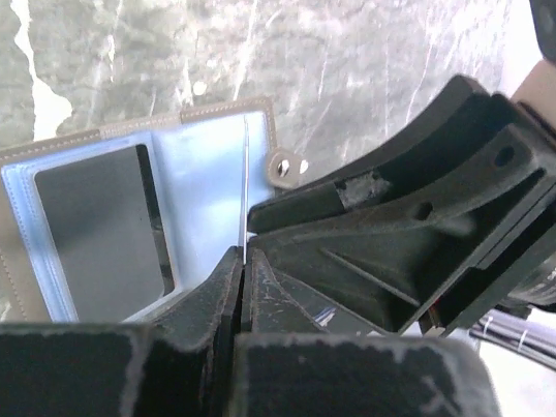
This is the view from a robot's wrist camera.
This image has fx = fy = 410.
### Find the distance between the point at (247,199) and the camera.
Approximately 10.1 inches.

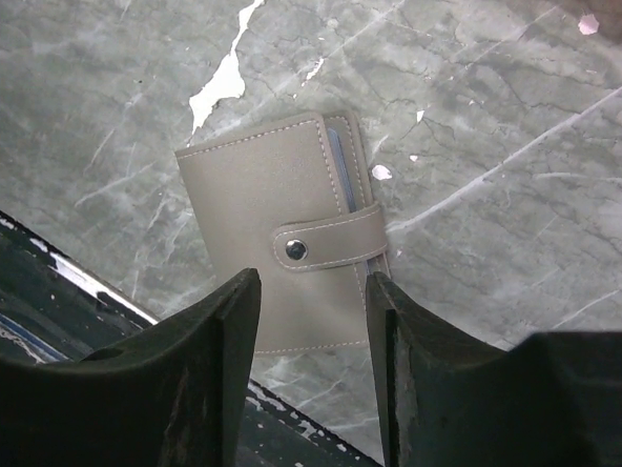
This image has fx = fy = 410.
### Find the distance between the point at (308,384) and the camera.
Approximately 8.8 inches.

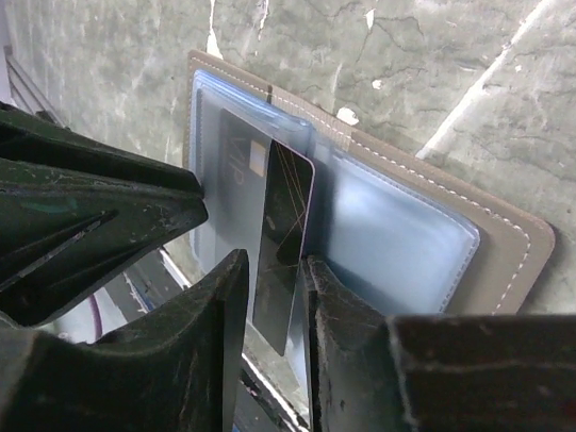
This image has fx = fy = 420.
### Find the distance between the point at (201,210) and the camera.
Approximately 6.8 inches.

